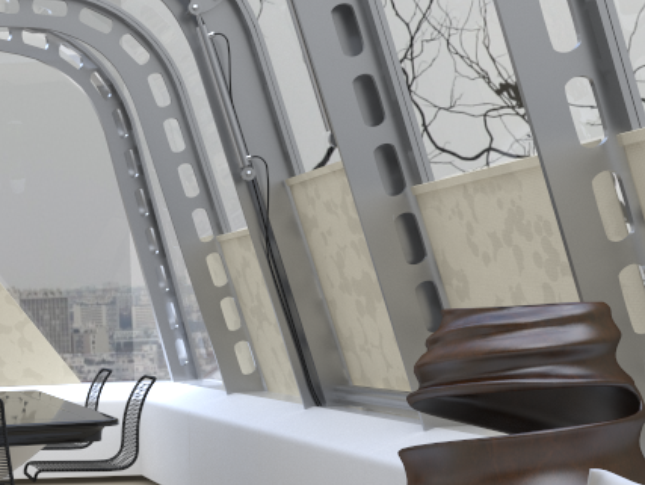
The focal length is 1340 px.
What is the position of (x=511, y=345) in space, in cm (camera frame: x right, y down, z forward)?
(43, 24, 314)

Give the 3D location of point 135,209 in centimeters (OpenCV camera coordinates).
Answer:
(-139, -25, 995)

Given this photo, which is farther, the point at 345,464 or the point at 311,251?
the point at 311,251

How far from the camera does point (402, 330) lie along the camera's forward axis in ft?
18.4

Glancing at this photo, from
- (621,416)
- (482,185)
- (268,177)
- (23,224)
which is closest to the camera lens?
(621,416)

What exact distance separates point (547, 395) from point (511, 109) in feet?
4.95

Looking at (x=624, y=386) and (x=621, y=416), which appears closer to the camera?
(x=624, y=386)

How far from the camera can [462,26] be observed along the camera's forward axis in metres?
4.97

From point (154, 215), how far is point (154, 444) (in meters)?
1.78

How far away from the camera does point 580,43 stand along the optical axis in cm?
418

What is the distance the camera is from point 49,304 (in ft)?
33.6

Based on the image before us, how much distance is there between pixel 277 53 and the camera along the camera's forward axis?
6764mm

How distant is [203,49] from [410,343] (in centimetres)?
212

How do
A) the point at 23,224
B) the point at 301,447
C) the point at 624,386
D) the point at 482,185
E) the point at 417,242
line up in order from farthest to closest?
the point at 23,224, the point at 301,447, the point at 417,242, the point at 482,185, the point at 624,386

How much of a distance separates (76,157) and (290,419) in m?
3.84

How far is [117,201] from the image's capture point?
33.1 feet

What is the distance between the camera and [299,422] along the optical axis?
22.1 ft

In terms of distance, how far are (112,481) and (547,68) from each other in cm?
663

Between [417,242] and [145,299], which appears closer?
[417,242]

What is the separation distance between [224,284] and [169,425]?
110 cm

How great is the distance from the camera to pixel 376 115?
5702 mm

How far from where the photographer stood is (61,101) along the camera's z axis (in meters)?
9.86

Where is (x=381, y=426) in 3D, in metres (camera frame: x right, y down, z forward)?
(0.26, 0.82, 5.99)
